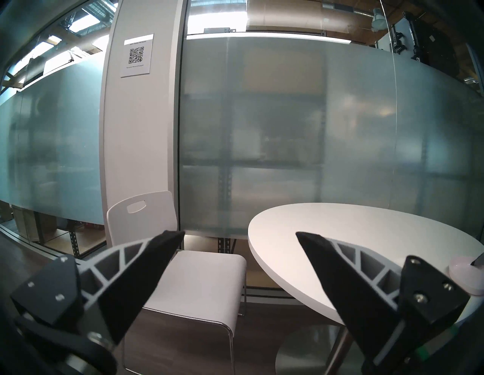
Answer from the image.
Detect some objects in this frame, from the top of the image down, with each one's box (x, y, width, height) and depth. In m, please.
- white paper sign: [121, 34, 32, 43], 1.015 m
- white chair: [107, 191, 140, 183], 0.703 m

